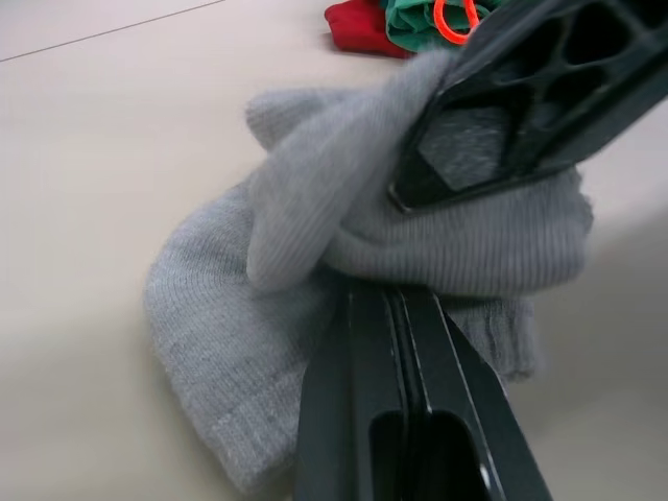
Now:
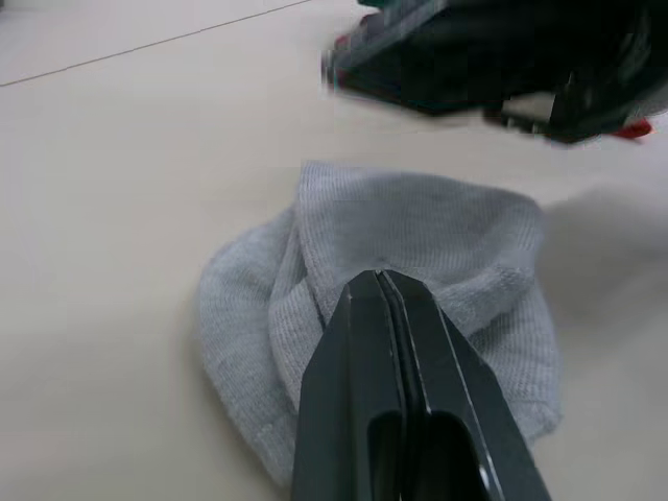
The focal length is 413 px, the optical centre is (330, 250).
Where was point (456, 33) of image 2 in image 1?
moved
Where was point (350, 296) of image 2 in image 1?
on the gripper
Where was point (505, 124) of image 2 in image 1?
moved
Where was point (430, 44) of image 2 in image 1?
moved
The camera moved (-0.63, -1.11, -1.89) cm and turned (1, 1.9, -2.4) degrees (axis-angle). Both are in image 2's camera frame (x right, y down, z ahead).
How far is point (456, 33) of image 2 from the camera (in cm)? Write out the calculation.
Same point in image 1: it moved, so can't triangulate
Estimated depth ≈ 9.8 cm
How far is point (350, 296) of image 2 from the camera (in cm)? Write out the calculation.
Same point in image 1: it moves with the camera, so can't triangulate
Estimated depth ≈ 7.6 cm
